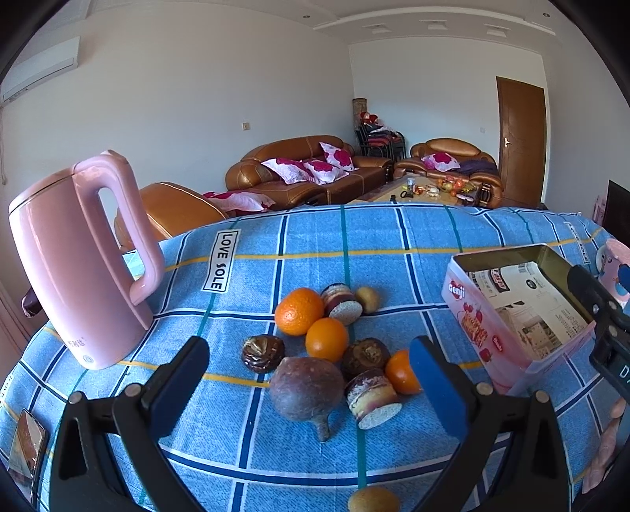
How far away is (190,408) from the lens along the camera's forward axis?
0.156 metres

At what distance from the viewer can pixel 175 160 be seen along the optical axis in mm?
1794

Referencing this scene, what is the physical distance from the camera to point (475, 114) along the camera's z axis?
2.537 meters

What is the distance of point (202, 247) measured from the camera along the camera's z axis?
0.312 m

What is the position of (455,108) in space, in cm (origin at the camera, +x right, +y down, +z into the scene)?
(237.4, -257.8, 268.4)

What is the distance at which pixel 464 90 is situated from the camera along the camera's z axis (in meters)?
2.407

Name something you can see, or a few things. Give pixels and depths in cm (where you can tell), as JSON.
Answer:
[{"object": "table", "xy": [394, 236], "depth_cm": 29.0}, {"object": "wrinkled dark fruit", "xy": [262, 354], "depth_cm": 18.4}, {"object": "small brownish kiwi", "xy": [367, 298], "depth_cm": 22.7}, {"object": "smooth pink kettle", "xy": [78, 267]}]

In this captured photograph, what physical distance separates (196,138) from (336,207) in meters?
2.222

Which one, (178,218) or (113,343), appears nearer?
(113,343)

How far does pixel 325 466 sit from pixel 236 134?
270.2 centimetres

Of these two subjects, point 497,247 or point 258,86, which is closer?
point 497,247

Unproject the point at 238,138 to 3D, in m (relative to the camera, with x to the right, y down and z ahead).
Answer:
(-0.746, -1.394, 2.232)

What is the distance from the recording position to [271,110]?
2.413 m

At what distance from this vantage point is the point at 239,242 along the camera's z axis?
0.308 m

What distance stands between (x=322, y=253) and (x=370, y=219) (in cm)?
8.1

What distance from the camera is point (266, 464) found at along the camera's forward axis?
4.69 inches

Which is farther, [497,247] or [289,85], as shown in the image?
[289,85]

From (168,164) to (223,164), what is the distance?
61.4 centimetres
